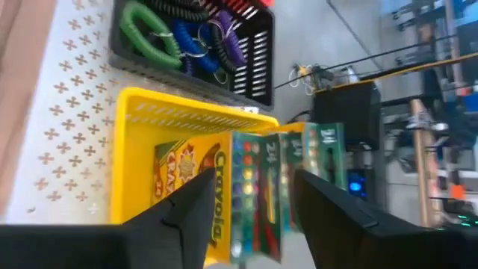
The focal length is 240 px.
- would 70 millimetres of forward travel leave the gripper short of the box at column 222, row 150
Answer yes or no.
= no
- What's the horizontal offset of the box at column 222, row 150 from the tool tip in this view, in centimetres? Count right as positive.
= -1.9
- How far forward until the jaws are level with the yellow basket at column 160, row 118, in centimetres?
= 8.1
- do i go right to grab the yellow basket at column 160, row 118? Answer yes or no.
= no
